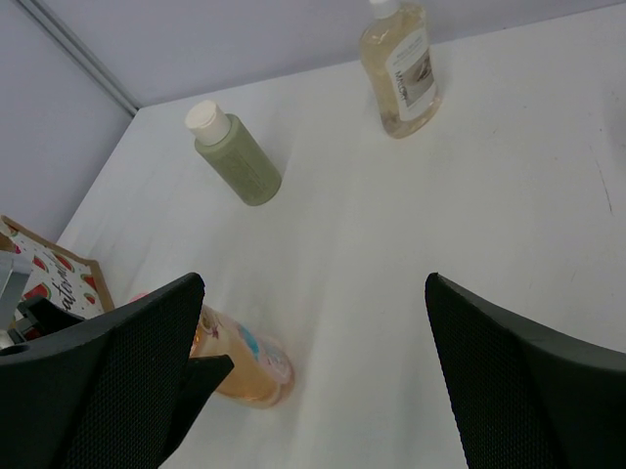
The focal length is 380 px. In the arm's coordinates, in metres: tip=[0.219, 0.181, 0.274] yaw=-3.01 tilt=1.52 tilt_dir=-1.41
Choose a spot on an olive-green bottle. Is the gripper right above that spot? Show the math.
Olive-green bottle: at (225, 142)
Going straight down, the gripper lands at: (437, 408)
Error right in the picture ≈ -0.181 m
Error up in the picture ≈ 0.300 m
Picture right, in the arm's axes = (cos(yaw), sin(yaw)) = (cos(-3.01), sin(-3.01)) = (-0.991, -0.131)
Picture up, in the arm's axes = (-sin(yaw), cos(yaw)) = (0.131, -0.991)
Move = error right × picture right + error up × picture up = -0.181 × (-0.991, -0.131) + 0.300 × (0.131, -0.991) = (0.219, -0.274) m
Target = tip + move = (0.219, 0.181) + (0.219, -0.274) = (0.438, -0.093) m
Length of the move = √(0.219² + (-0.274)²) = 0.351 m
Lined up (within 0.02 m)? 0.351 ≥ 0.02, so no
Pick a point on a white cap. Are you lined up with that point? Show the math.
White cap: at (207, 122)
Going straight down, the gripper lands at: (437, 408)
Error right in the picture ≈ -0.185 m
Error up in the picture ≈ 0.305 m
Picture right, in the arm's axes = (cos(yaw), sin(yaw)) = (cos(-3.01), sin(-3.01)) = (-0.991, -0.131)
Picture up, in the arm's axes = (-sin(yaw), cos(yaw)) = (0.131, -0.991)
Move = error right × picture right + error up × picture up = -0.185 × (-0.991, -0.131) + 0.305 × (0.131, -0.991) = (0.223, -0.278) m
Target = tip + move = (0.219, 0.181) + (0.223, -0.278) = (0.442, -0.097) m
Length of the move = √(0.223² + (-0.278)²) = 0.356 m
Lined up (within 0.02 m)? 0.356 ≥ 0.02, so no
